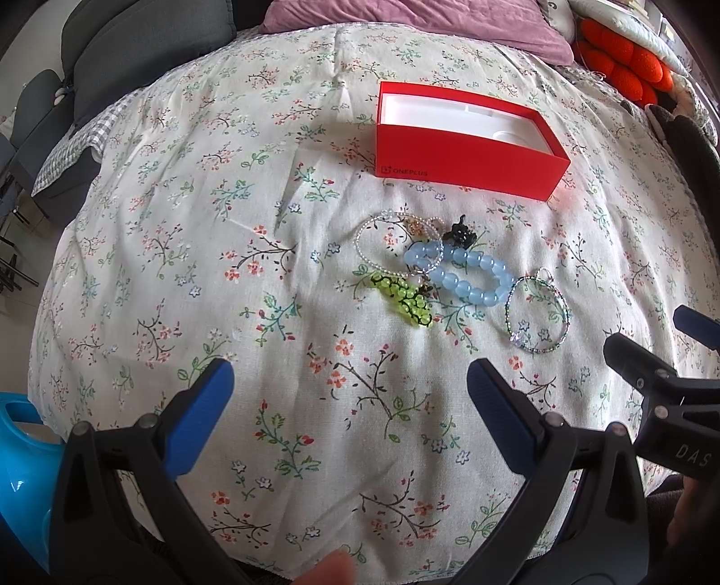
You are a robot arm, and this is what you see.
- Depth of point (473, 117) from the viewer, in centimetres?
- 22.2cm
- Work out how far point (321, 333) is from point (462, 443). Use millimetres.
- 112mm
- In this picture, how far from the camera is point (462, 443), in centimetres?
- 13.3cm
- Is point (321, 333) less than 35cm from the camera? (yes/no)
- Yes
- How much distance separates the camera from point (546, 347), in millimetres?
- 157mm
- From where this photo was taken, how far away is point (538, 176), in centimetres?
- 19.3cm
